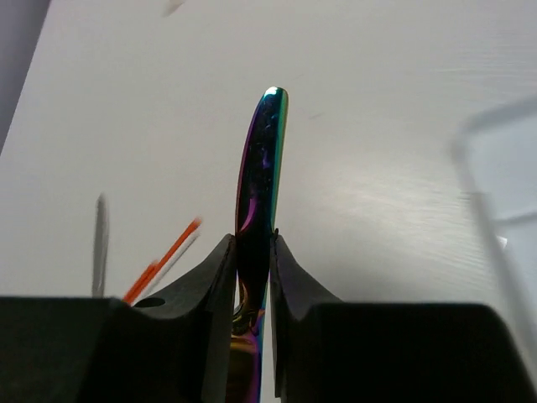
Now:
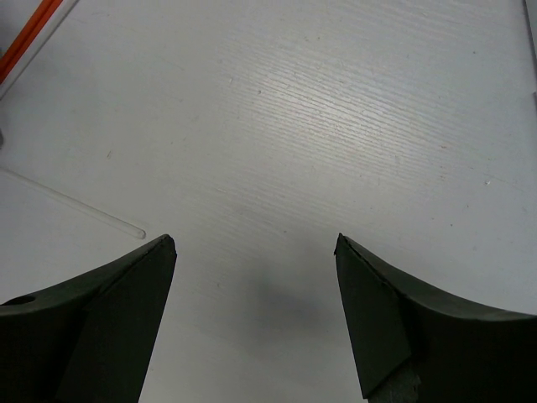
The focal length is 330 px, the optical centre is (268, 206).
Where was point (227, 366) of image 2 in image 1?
out of view
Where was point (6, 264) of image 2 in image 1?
out of view
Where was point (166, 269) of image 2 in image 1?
on the gripper
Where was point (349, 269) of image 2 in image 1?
on the gripper
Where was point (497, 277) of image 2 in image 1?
out of view
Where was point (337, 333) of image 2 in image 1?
out of view
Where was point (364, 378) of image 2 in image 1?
on the gripper
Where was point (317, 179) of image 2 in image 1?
out of view
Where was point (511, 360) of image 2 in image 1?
on the gripper
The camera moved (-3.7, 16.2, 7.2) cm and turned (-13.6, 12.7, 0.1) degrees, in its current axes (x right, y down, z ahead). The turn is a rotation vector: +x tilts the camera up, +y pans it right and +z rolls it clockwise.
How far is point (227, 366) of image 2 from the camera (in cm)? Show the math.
Same point in image 1: out of view, so can't triangulate
Depth by eye ≈ 27.9 cm
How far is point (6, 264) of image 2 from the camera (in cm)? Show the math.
Same point in image 1: out of view, so can't triangulate
Depth by eye ≈ 30.7 cm
